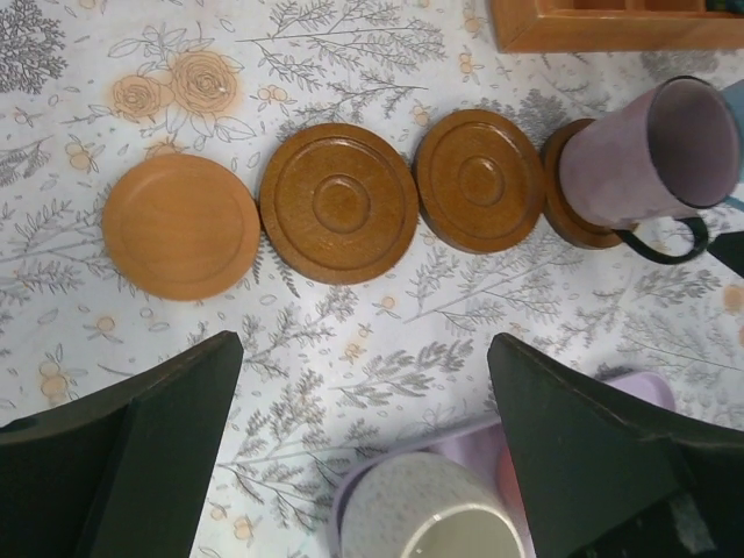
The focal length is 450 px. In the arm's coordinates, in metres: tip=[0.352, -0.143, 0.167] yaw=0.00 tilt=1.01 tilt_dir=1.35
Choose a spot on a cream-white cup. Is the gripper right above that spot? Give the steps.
Cream-white cup: at (420, 506)
Spot straight below the gripper: (287, 334)
Offset right in the image ~ 0.058 m
Offset up in the image ~ -0.087 m
Image right, in the arm's axes = (cos(yaw), sin(yaw)) = (cos(0.00), sin(0.00)) = (1.000, 0.000)
Image up, in the arm's axes = (-sin(yaw), cos(yaw)) = (0.000, 1.000)
Move = offset right * image right + offset up * image up = 0.058 * (1.000, 0.000) + (-0.087) * (0.000, 1.000) = (0.058, -0.087) m
New position = tip + move = (0.352, -0.143) + (0.058, -0.087) = (0.410, -0.230) m
Length of the move = sqrt(0.058**2 + (-0.087)**2) = 0.105 m
Lined up (within 0.02 m)? 0.105 >= 0.02, so no
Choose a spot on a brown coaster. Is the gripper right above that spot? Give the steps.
Brown coaster: at (181, 227)
Spot straight below the gripper: (287, 334)
Offset right in the image ~ -0.066 m
Offset up in the image ~ 0.065 m
Image right, in the arm's axes = (cos(yaw), sin(yaw)) = (cos(0.00), sin(0.00)) = (1.000, 0.000)
Image up, in the arm's axes = (-sin(yaw), cos(yaw)) = (0.000, 1.000)
Move = offset right * image right + offset up * image up = -0.066 * (1.000, 0.000) + 0.065 * (0.000, 1.000) = (-0.066, 0.065) m
New position = tip + move = (0.352, -0.143) + (-0.066, 0.065) = (0.286, -0.078) m
Length of the move = sqrt((-0.066)**2 + 0.065**2) = 0.093 m
Lined up (within 0.02 m)? 0.093 >= 0.02, so no
